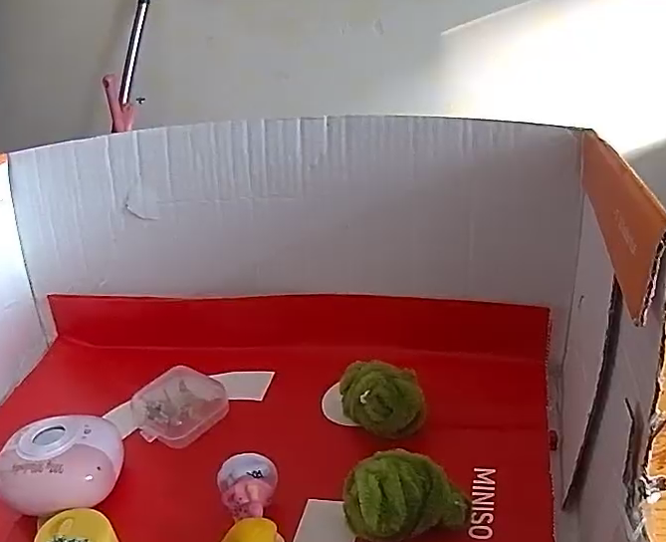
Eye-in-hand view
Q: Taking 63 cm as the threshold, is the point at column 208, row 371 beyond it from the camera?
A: No.
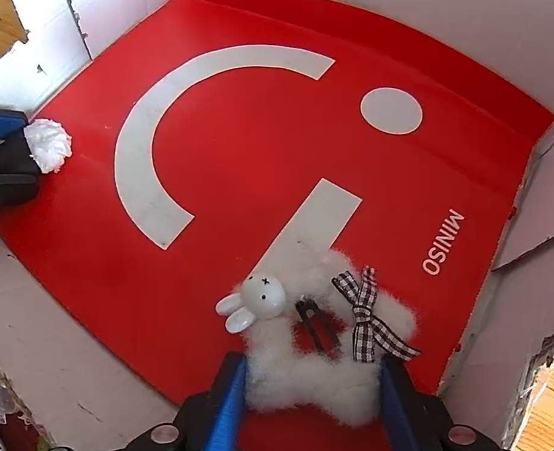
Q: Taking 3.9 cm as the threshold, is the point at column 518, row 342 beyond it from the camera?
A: Yes.
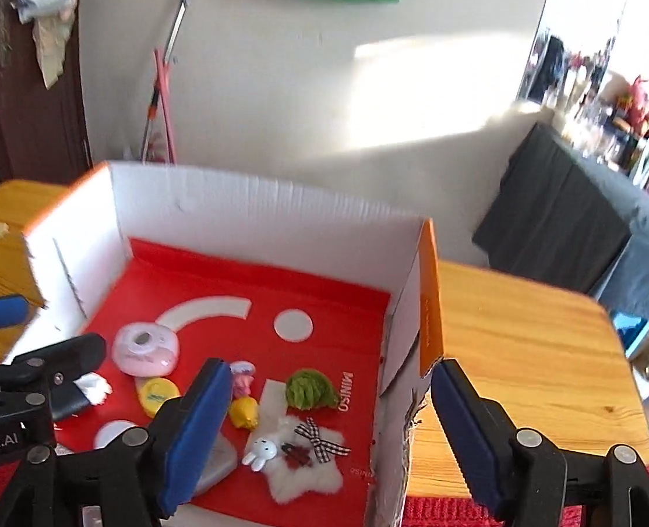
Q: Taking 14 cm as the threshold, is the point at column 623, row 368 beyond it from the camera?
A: Yes.
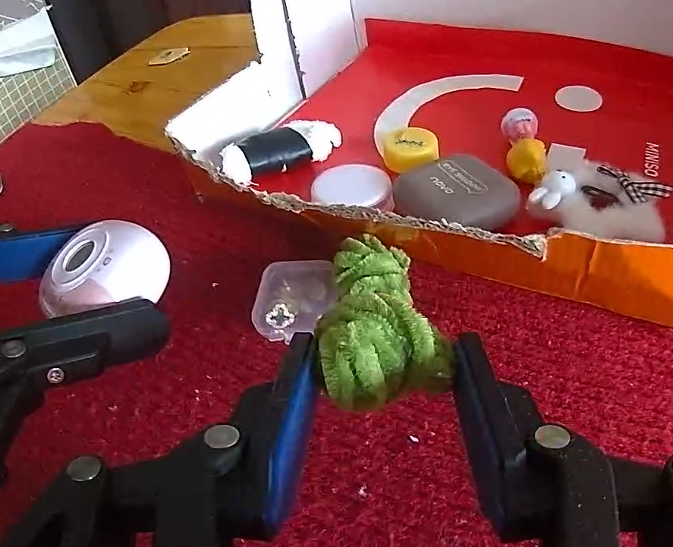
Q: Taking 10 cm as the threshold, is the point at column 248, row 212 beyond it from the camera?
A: Yes.
